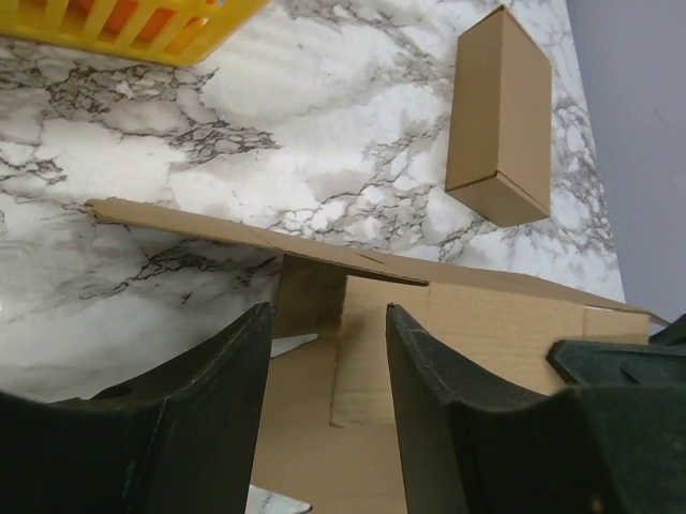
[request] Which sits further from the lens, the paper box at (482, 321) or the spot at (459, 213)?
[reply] The spot at (459, 213).
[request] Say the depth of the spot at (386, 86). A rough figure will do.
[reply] Approx. 35 centimetres.
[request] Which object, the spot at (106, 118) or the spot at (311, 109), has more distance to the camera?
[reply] The spot at (311, 109).
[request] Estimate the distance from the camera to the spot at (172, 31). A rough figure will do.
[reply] Approx. 19 centimetres.
